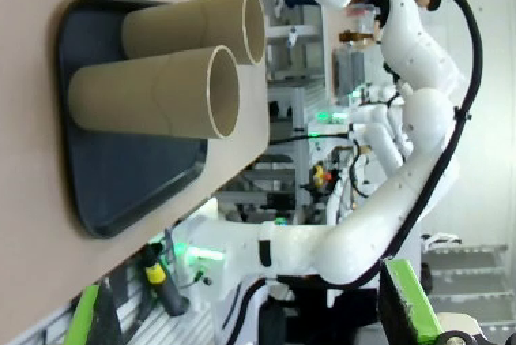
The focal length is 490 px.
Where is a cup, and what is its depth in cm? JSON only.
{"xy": [184, 93], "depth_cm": 42.1}
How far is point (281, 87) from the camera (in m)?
2.727
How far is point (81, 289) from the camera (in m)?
0.508
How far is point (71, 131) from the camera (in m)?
0.482
